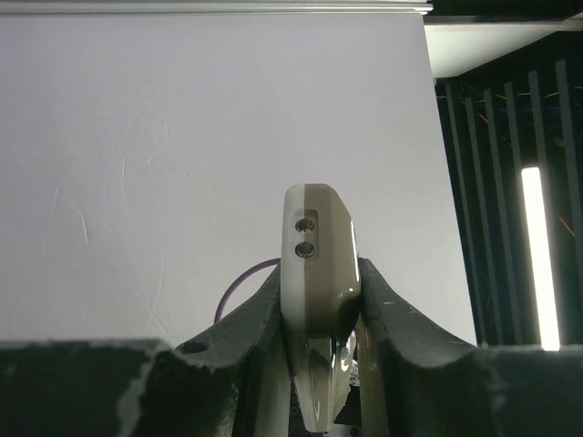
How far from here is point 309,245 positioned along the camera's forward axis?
10.6 centimetres

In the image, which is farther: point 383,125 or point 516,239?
point 516,239

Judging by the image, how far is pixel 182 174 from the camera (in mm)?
738

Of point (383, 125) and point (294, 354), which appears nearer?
point (294, 354)

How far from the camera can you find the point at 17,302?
66.4 centimetres

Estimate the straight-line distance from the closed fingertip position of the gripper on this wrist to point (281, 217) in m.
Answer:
0.64

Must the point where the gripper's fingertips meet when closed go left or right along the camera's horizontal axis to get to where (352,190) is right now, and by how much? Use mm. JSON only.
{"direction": "right", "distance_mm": 119}

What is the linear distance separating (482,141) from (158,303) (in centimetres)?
222.2

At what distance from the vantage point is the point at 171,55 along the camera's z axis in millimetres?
729

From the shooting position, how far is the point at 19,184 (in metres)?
0.67

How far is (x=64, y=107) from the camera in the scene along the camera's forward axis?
0.68 meters

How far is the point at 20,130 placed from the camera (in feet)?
2.18

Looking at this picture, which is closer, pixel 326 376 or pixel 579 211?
pixel 326 376

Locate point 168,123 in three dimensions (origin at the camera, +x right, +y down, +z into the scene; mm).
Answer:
(-218, -171, 730)

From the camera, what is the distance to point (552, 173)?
1914mm

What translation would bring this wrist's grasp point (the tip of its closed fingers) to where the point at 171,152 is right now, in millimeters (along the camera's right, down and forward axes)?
(-226, -138, 583)

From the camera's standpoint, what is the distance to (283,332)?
0.10 metres

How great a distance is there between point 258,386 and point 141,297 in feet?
2.33

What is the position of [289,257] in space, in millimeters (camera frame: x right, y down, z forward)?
(0, 10, 105)

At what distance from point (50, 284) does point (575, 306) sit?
2.24 meters

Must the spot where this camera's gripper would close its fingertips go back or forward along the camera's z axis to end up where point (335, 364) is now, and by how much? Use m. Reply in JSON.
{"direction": "back", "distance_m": 0.039}

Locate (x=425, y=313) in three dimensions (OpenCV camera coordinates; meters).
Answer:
(0.312, 0.221, 0.886)

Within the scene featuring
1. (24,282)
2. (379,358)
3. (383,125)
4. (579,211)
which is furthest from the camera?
(579,211)

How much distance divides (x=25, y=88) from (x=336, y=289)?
2.461 feet

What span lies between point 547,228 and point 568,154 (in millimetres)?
420

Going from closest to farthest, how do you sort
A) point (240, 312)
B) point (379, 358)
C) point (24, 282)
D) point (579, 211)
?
point (379, 358) → point (240, 312) → point (24, 282) → point (579, 211)

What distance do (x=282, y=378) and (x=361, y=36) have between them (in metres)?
0.86
